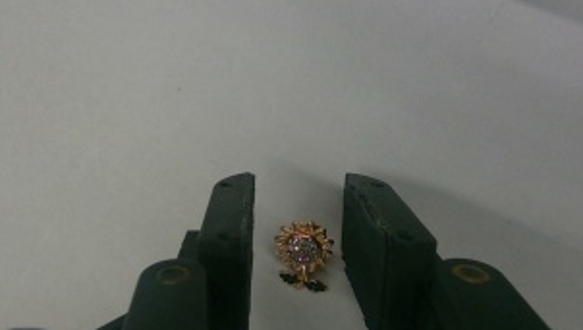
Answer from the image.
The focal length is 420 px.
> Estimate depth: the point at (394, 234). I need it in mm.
72
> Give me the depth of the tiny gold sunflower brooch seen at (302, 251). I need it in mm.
114
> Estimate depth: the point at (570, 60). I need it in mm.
107
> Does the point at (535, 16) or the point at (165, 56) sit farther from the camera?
point at (165, 56)
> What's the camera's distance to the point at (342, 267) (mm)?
114
